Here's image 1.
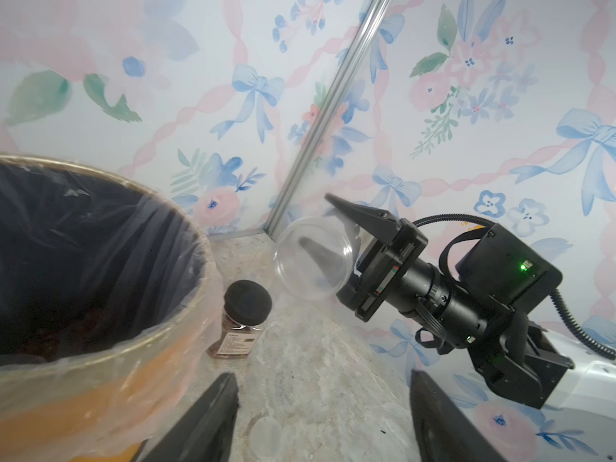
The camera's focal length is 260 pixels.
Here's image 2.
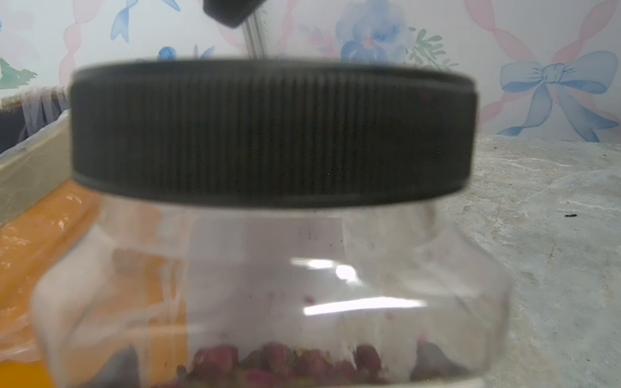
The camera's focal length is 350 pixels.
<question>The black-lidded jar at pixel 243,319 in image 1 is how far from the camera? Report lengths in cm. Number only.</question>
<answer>43</answer>
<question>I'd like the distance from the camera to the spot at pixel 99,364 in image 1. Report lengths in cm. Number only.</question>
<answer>16</answer>
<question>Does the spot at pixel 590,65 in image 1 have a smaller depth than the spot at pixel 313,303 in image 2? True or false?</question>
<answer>false</answer>
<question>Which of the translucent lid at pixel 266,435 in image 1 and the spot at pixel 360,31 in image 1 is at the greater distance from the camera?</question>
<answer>spot at pixel 360,31 in image 1</answer>
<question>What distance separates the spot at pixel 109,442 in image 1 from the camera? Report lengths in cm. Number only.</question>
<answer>20</answer>
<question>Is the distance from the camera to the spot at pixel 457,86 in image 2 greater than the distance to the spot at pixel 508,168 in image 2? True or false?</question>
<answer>false</answer>
